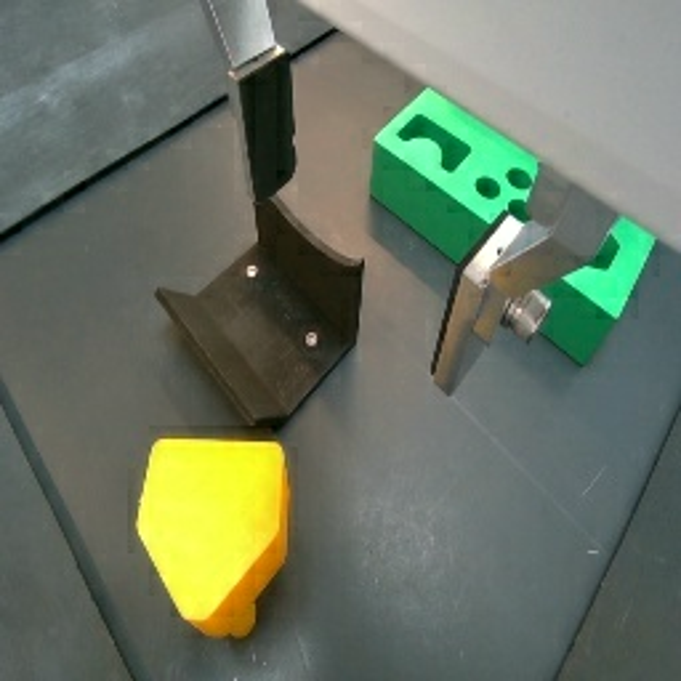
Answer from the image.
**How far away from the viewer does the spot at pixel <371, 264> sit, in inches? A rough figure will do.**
15 in.

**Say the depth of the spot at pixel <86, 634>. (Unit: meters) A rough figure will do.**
0.23 m.

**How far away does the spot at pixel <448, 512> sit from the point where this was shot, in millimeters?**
287 mm.

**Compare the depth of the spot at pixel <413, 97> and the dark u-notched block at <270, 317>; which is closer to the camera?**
The dark u-notched block at <270, 317>.

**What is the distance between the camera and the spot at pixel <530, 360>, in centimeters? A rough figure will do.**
34 cm.

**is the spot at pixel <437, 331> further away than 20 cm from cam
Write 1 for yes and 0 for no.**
1

